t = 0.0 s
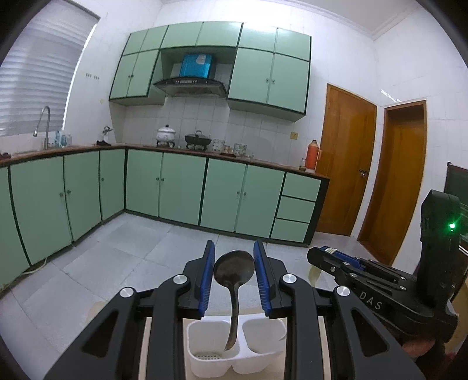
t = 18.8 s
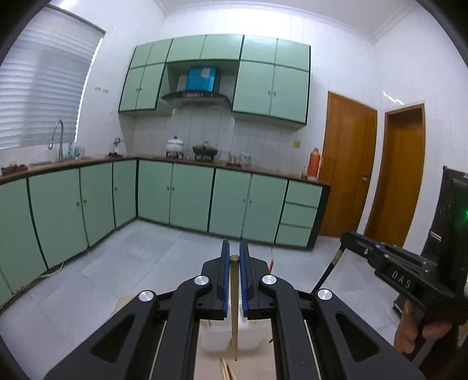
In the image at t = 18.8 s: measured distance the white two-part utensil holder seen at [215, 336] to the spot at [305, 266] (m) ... 1.5
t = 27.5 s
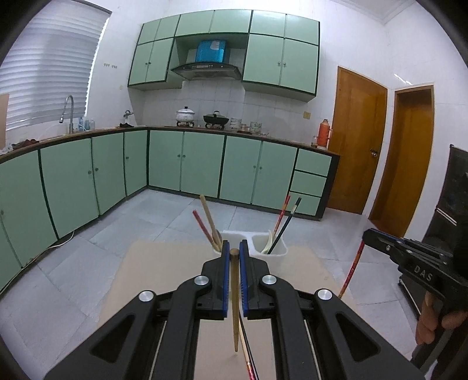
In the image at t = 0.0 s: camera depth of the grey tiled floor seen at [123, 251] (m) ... 1.2
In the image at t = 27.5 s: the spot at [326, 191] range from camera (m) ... 1.7
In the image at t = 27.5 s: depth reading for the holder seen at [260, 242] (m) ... 0.4
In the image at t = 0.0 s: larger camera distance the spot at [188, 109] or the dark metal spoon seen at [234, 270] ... spot at [188, 109]
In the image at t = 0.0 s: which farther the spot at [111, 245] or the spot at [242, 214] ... spot at [242, 214]
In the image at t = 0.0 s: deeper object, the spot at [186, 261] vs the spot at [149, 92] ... spot at [149, 92]
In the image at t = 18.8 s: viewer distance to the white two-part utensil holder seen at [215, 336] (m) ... 0.3
